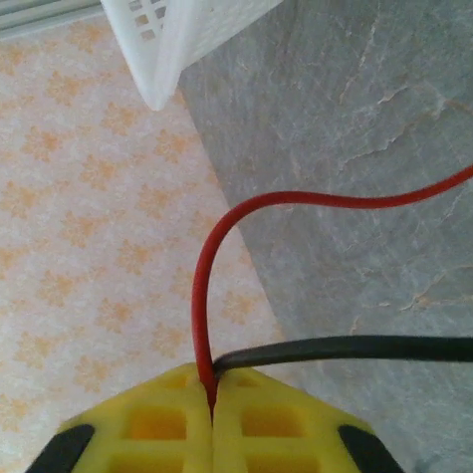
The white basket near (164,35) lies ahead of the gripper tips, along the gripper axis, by 11.1 centimeters.
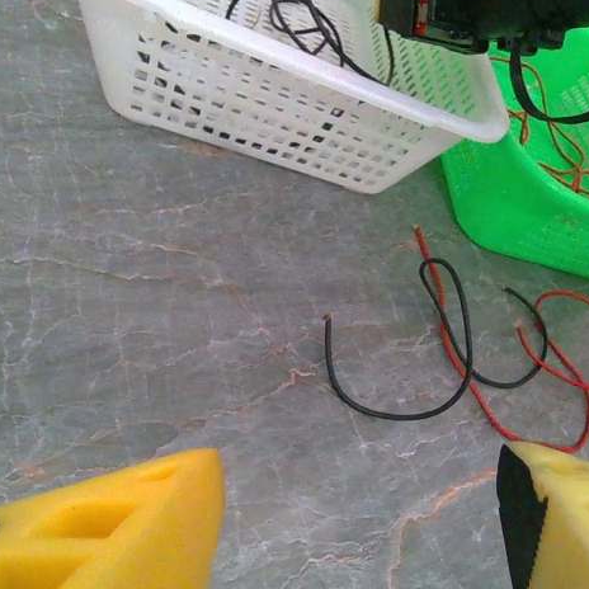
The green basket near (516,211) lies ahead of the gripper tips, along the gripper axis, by 27.5 centimeters.
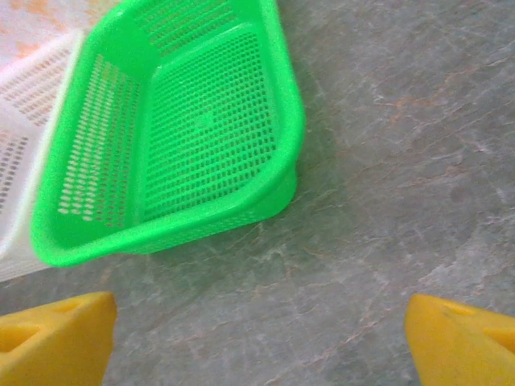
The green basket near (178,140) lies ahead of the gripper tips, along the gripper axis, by 31.1 centimeters.
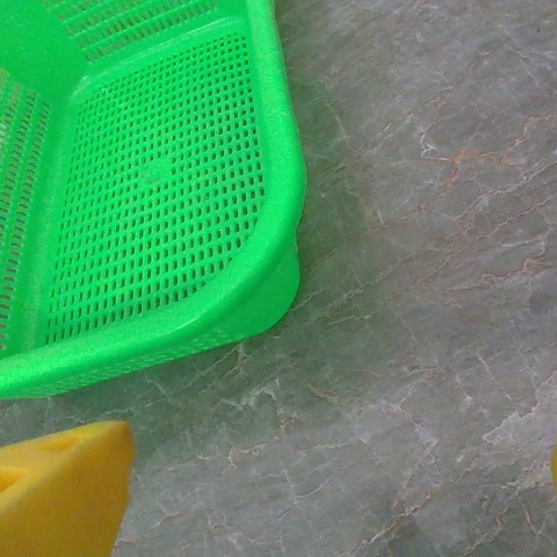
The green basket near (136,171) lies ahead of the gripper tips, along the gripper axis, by 27.8 centimeters.
